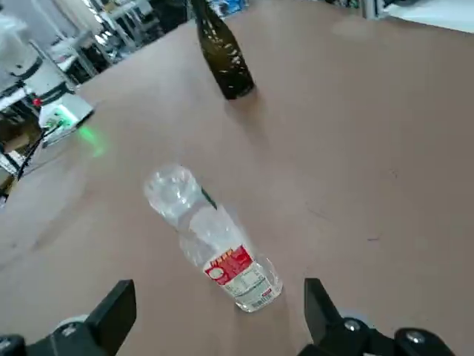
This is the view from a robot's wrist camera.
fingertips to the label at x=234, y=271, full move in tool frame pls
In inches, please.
0.2 inches to the right, 1.7 inches down, 4.2 inches forward
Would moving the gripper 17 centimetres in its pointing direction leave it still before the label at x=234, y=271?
no
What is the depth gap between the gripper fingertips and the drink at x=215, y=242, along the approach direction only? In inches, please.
3.9 inches
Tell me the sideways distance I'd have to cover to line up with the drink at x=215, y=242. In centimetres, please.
1.2 centimetres to the left
